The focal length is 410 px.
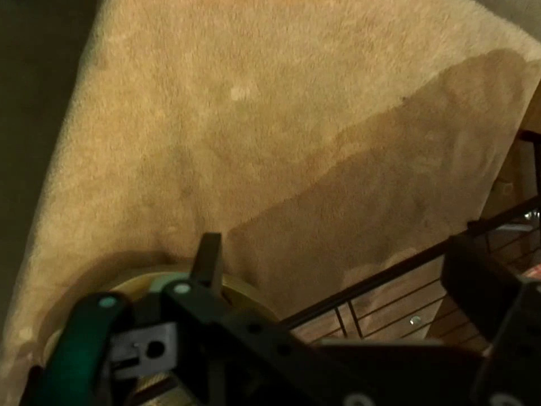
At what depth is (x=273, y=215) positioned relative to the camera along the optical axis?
0.565m

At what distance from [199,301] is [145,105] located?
41.4 cm

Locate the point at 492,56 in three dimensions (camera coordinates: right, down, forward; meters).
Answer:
(0.302, -0.201, 0.580)

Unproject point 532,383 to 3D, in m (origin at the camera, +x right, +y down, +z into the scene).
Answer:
(0.046, 0.032, 0.075)

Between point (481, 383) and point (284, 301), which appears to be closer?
point (481, 383)

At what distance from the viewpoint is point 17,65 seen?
1012 mm

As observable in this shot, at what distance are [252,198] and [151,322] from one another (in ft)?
1.450

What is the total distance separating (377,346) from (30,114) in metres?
1.190

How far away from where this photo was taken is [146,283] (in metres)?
0.521

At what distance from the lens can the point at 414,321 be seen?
2.328 feet

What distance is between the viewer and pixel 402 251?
0.646m

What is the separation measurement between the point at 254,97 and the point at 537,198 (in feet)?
1.193

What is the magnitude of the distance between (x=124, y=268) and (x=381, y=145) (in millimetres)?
383

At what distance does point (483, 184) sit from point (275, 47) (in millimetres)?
392

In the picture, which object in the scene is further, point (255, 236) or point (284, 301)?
point (284, 301)

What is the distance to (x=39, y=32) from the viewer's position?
39.38 inches

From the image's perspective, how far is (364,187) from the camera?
0.589 m

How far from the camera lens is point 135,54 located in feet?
1.506

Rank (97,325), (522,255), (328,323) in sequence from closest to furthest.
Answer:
(97,325) < (328,323) < (522,255)

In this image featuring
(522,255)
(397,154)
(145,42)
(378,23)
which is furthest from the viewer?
(522,255)

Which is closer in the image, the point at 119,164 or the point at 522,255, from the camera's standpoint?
the point at 119,164

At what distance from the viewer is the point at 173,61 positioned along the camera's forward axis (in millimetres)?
472

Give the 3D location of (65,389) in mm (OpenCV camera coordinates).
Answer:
(-40, 36, 78)
